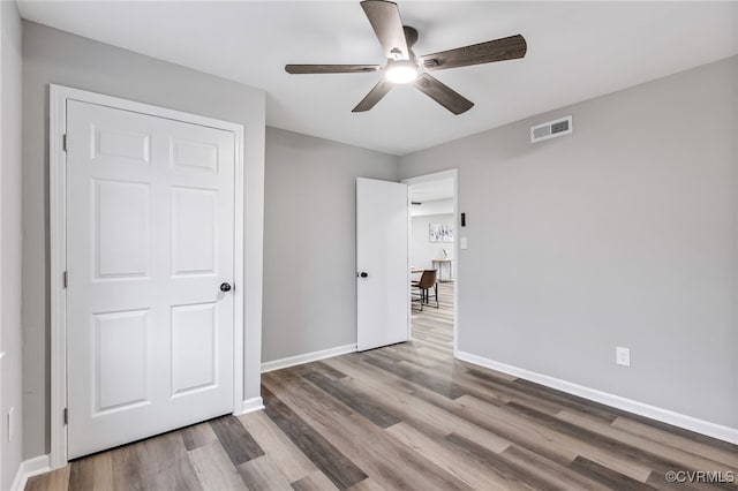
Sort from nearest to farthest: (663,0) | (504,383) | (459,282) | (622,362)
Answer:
(663,0) < (622,362) < (504,383) < (459,282)

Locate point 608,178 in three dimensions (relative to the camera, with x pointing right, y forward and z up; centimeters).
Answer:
(190, 275, 54)

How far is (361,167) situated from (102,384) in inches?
126

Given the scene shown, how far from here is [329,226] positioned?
395 cm

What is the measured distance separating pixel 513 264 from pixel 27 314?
3600 millimetres

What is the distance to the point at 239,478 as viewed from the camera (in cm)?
185

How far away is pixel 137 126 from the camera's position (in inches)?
85.2

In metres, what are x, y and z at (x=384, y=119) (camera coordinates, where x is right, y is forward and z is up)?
(0.15, 3.31, 1.21)

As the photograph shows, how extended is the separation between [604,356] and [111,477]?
3.42m

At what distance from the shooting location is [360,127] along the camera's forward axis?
3.54 m

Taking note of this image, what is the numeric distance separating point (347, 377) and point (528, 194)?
8.05 ft

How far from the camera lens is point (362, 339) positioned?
4.10 meters

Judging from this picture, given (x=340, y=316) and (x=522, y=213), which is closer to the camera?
(x=522, y=213)

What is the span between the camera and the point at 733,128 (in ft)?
7.24

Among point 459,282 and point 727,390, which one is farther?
point 459,282

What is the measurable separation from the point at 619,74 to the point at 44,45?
362cm

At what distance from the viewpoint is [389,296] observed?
14.2 feet

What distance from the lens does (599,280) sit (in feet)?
9.20

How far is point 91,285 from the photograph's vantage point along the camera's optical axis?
203 cm

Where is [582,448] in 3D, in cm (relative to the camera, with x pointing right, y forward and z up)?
(131, 212, -125)

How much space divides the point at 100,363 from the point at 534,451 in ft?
8.73

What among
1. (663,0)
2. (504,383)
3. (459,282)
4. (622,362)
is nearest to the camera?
(663,0)

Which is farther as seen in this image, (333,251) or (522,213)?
(333,251)
